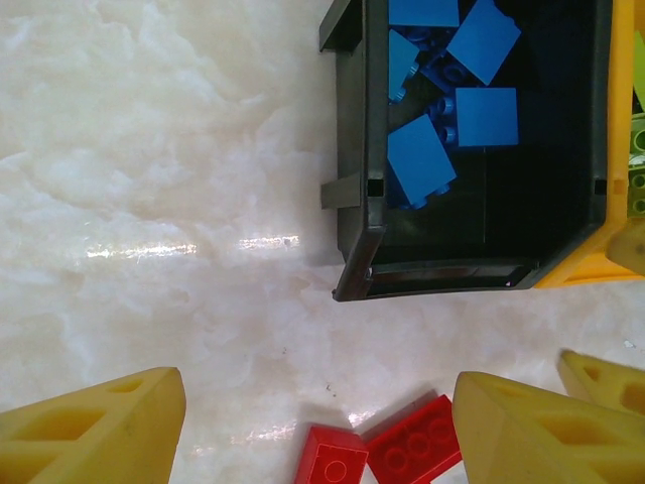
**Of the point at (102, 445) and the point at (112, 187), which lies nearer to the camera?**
The point at (102, 445).

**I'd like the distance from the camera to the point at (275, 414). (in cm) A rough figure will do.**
~24 centimetres.

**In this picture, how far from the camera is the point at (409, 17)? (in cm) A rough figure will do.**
~20 centimetres.

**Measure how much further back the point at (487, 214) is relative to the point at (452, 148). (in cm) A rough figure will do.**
~3 centimetres.

